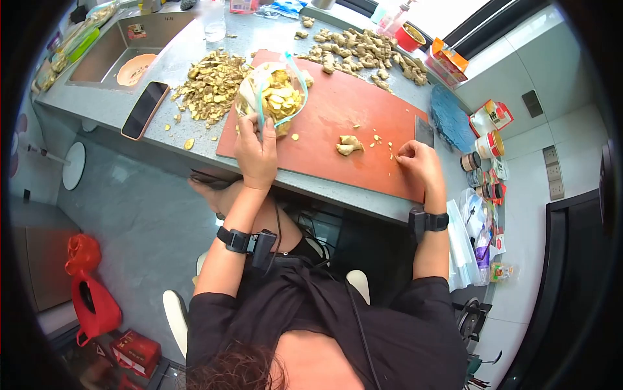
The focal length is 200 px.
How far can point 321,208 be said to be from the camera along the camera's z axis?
1.152 meters

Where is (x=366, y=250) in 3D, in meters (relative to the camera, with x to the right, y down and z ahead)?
(0.305, 0.335, 1.059)

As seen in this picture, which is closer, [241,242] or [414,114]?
[241,242]

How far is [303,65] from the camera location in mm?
433

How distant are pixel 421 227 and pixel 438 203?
59 mm

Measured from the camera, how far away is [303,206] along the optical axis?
3.860ft

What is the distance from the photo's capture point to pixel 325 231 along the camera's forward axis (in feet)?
4.178

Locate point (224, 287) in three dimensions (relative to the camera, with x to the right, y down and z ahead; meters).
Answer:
(-0.148, 0.161, 0.282)

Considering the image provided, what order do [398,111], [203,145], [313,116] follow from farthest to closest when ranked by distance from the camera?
[398,111], [313,116], [203,145]

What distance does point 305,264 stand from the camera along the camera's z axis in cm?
48.3

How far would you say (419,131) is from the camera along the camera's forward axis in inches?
19.62

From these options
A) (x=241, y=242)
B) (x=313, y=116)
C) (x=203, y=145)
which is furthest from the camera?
(x=313, y=116)

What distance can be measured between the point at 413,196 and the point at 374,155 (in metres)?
0.147

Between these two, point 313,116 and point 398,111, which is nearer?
point 313,116

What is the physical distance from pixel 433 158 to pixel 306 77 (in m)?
0.329

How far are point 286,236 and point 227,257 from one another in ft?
0.792

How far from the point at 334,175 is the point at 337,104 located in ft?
0.573

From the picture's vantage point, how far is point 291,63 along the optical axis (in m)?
0.306

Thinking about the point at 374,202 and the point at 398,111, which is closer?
the point at 374,202

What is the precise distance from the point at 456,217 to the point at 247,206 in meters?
0.549

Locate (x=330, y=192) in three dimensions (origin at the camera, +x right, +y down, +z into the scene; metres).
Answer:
(0.035, 0.004, 0.400)

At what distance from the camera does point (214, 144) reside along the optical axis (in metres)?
0.349

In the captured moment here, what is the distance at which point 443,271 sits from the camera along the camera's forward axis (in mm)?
326
